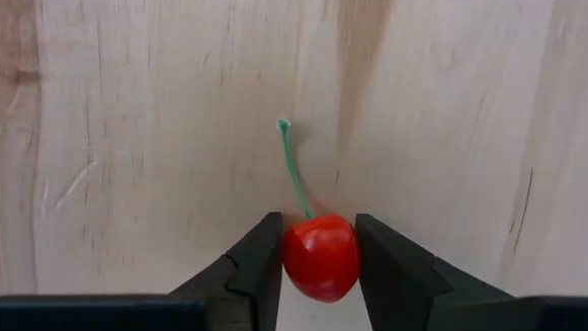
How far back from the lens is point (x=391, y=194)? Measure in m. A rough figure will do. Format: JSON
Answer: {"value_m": 0.12}
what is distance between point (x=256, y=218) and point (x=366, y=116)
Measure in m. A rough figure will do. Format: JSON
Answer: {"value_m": 0.05}
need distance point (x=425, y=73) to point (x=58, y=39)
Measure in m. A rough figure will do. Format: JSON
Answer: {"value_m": 0.11}
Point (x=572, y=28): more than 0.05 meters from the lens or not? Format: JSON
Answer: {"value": true}
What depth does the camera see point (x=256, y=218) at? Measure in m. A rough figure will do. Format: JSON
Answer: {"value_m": 0.11}
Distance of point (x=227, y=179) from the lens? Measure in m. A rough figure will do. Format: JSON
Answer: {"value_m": 0.11}
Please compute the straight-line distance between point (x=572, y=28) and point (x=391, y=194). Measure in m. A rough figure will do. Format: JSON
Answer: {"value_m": 0.09}
